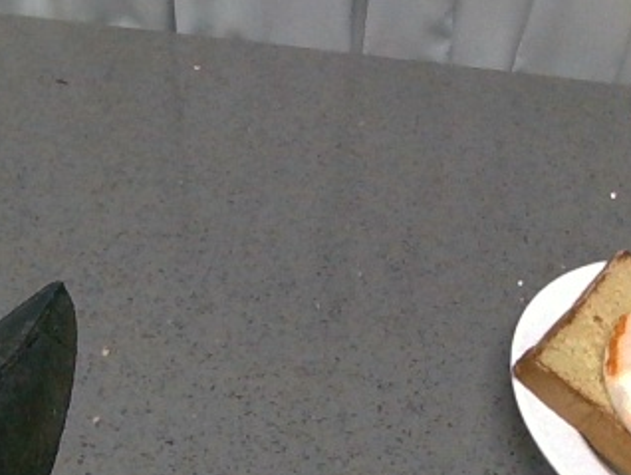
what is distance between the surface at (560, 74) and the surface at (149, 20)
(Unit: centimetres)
Approx. 40.2 centimetres
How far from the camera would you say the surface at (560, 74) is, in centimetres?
Approx. 72.3 centimetres
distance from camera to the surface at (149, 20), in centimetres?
Approx. 77.7 centimetres
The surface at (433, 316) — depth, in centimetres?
Approx. 47.2 centimetres
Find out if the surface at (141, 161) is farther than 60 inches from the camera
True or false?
False
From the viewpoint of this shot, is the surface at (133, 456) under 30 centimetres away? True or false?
False
